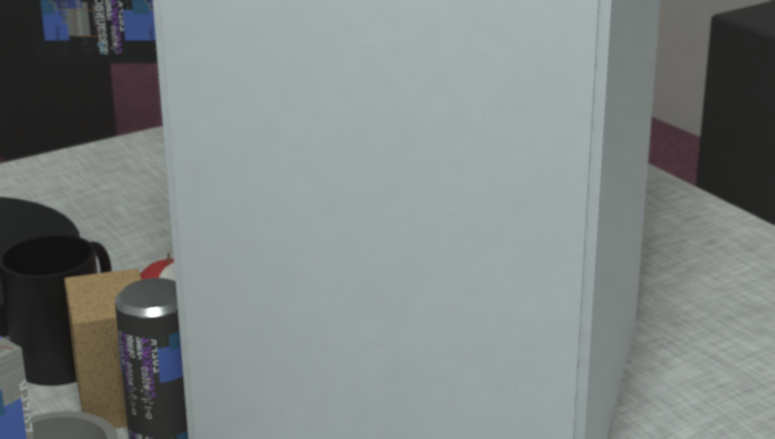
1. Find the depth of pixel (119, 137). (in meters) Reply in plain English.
Looks like 1.63 m.
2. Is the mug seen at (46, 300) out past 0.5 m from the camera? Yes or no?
Yes
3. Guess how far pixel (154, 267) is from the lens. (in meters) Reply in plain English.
About 1.22 m.
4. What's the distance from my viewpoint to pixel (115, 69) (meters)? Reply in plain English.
It's about 4.37 m away.
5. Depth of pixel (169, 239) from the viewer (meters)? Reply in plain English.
It's about 1.40 m away.
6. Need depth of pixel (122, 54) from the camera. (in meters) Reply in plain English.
Around 1.52 m.
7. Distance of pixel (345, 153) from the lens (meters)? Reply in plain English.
About 0.89 m from the camera.
